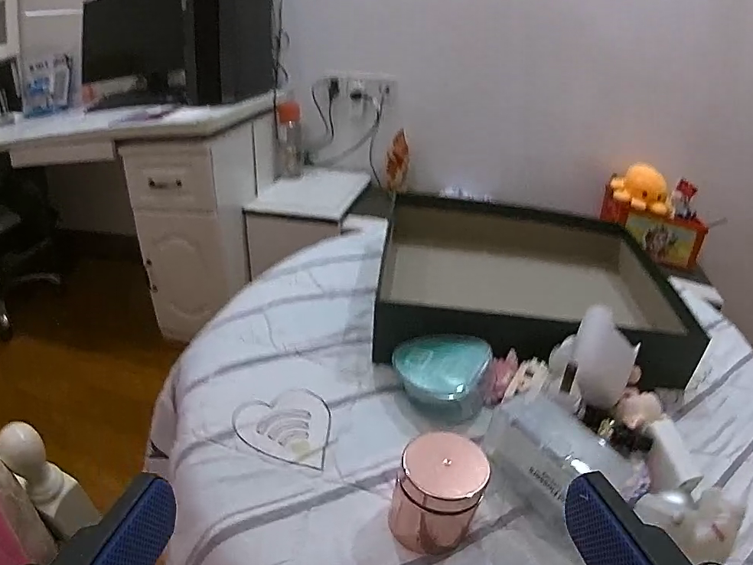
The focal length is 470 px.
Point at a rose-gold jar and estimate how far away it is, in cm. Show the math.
Position in the image: (443, 477)
Edges: (396, 483), (478, 503)
Size in pixels = √((478 - 396)² + (503 - 483)²) = 84 px
Physical size ≈ 4.1 cm
Depth = focal length · physical size / size in pixels = 470 · 4.1 / 84 = 22.9 cm
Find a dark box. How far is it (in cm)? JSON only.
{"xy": [515, 276], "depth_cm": 47.5}
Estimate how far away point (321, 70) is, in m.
1.386
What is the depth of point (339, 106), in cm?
143.8
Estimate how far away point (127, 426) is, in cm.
117.8
